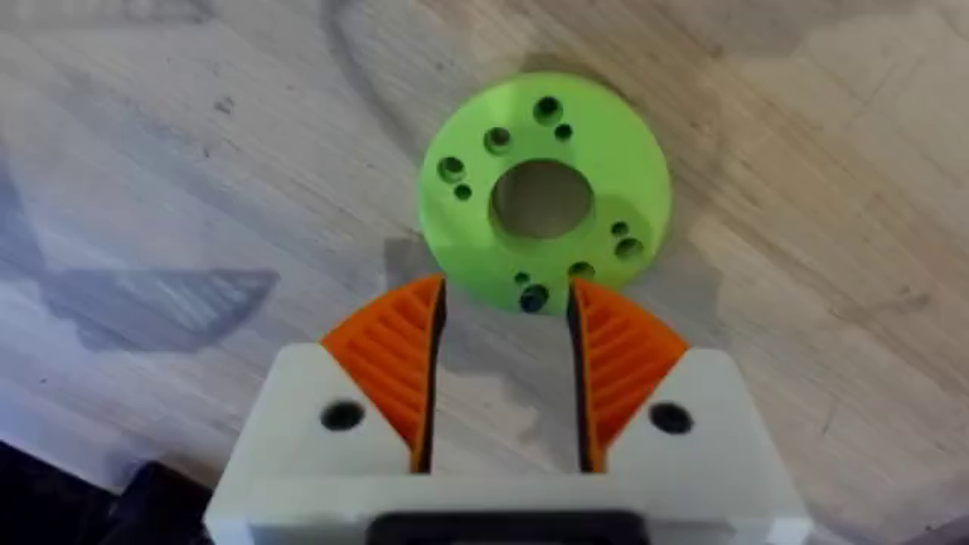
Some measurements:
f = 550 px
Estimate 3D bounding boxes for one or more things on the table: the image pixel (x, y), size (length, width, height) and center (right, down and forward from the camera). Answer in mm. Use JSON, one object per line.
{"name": "green round disc", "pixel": [613, 170], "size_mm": [86, 80, 21], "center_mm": [20, -29, 201]}

